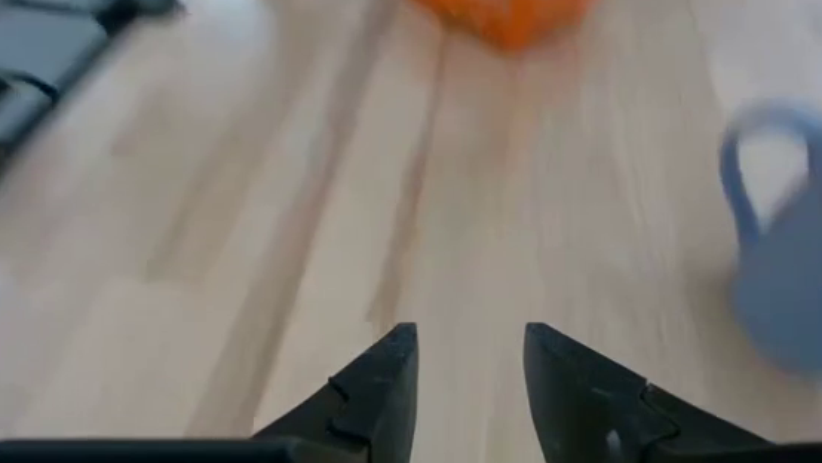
Would nudging the blue-grey mug at x=813, y=284 a little to the left in the camera's view make the gap between the blue-grey mug at x=813, y=284 and the gripper larger or smaller?

Smaller.

If this image is rotated 90 degrees clockwise, would the blue-grey mug at x=813, y=284 end up below or above the gripper?

Below.

